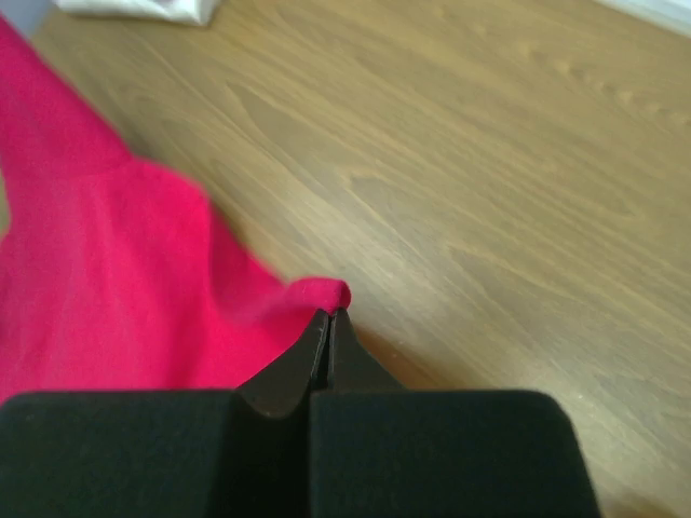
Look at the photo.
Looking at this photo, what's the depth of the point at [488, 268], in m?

0.319 m, roughly.

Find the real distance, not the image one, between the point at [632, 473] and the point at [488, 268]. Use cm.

15.8 cm

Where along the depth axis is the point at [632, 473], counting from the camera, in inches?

10.4 in from the camera.

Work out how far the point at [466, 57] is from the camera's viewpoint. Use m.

Roughly 0.364 m from the viewpoint.

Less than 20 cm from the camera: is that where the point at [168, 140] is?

no

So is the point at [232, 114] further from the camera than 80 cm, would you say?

no

